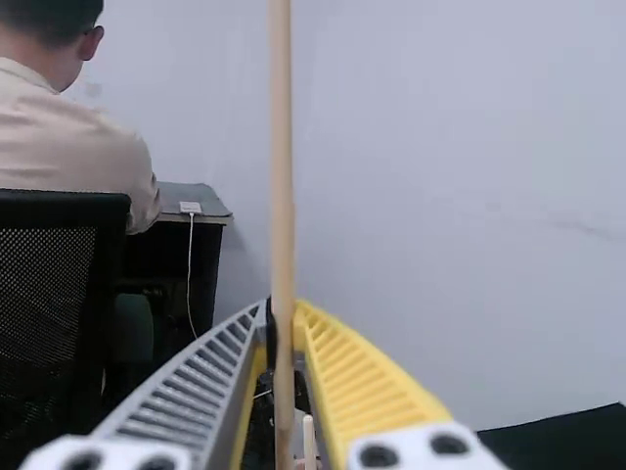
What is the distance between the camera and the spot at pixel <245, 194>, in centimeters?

158.0 centimeters

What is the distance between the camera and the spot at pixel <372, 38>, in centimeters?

109.8 centimeters

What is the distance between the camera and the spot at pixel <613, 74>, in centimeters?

61.4 centimeters

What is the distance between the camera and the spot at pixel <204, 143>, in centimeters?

157.9 centimeters

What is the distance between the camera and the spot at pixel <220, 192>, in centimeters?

162.3 centimeters

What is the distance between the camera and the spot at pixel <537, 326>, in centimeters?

73.1 centimeters

